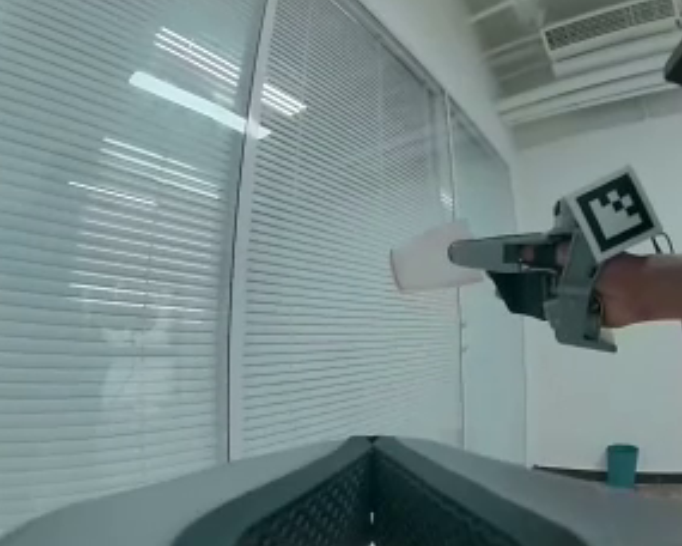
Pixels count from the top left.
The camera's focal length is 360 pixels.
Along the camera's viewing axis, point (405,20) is 1519 mm out.
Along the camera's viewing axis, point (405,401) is 1166 mm out.
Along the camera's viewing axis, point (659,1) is 1336 mm out.
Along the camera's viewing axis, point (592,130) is 2320 mm out.
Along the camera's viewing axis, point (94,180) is 573 mm out.
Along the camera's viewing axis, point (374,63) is 1289 mm out.
